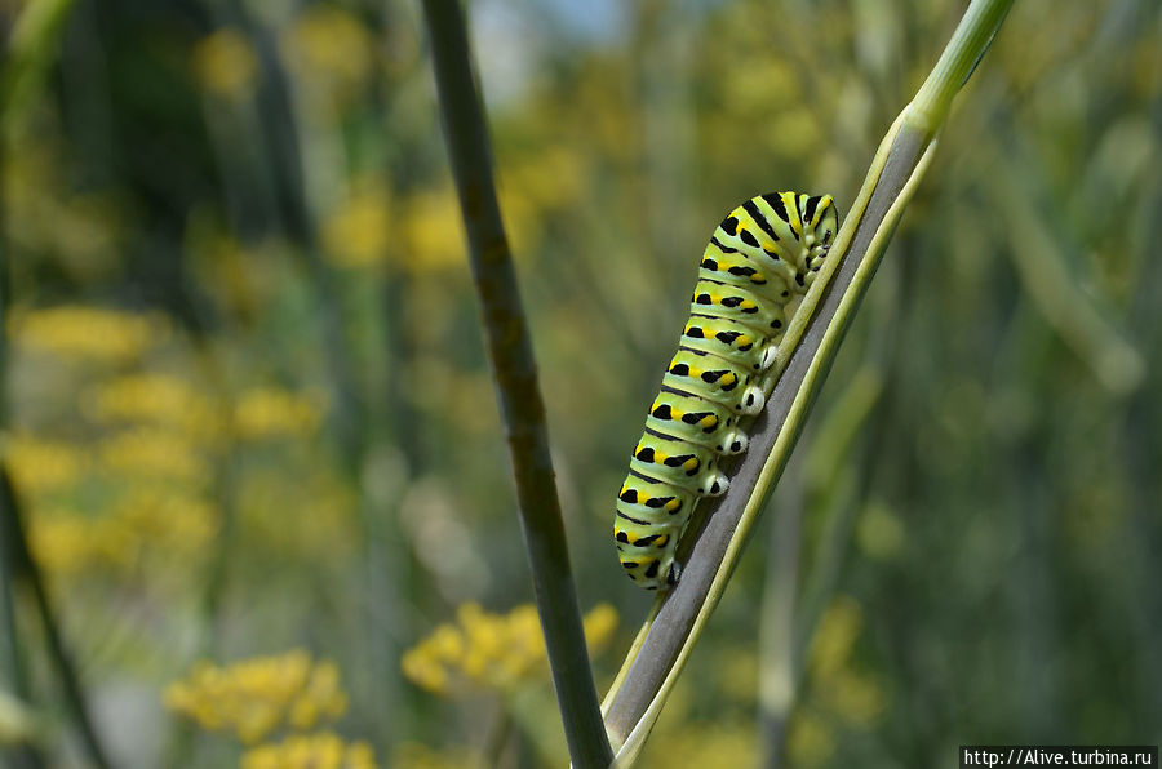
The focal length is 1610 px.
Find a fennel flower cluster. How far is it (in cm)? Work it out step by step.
Position in the image: (492, 649)
Opposite edges: (404, 670), (616, 621)
Size in pixels = sqrt((616 - 404)**2 + (670 - 621)**2) = 218 px
Actual size ~ 4.0 cm
Depth = focal length * actual size / size in pixels = 1610 * 4.0 / 218 = 29.5 cm
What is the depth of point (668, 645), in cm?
24.4
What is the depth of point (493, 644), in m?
0.298
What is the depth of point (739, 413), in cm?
31.7
